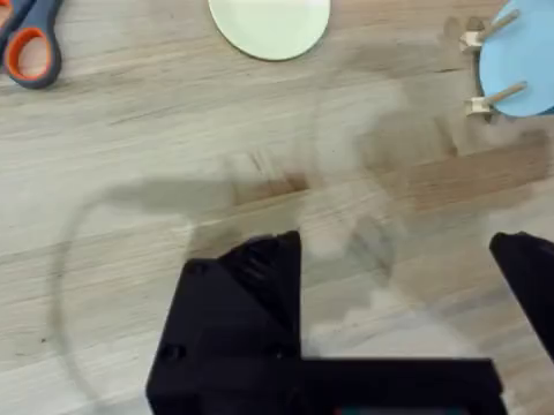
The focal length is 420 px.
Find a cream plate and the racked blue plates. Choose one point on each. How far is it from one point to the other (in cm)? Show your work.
Cream plate: at (271, 24), depth ≈ 39.5 cm
Racked blue plates: at (547, 52), depth ≈ 36.9 cm
Offset in the image plane ≈ 24.7 cm
Depth offset = 39.5 − 36.9 = 2.6 cm
Total distance = √(offset in the image plane² + depth offset²) = √(24.7² + 2.6²) = 24.8 cm
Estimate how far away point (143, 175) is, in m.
0.369
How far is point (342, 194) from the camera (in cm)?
40.9
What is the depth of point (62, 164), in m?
0.355
